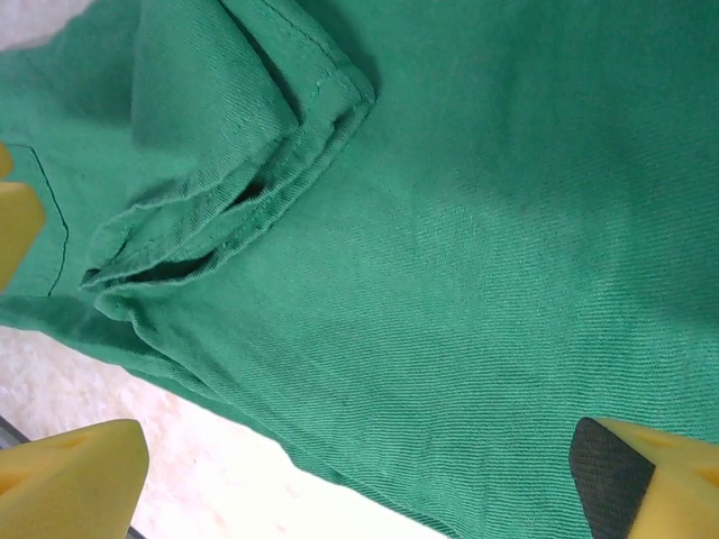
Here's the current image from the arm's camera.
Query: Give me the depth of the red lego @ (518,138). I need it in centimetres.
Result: This image doesn't seem to have a red lego in it.
Query: How long would a straight line from the spot at (243,330) to the pants @ (472,225) be? I need it in centimetres.
Result: 13.9 centimetres
Query: what is distance between the spot at (603,137) and the spot at (435,403)
I need it in centimetres.
Result: 11.0 centimetres
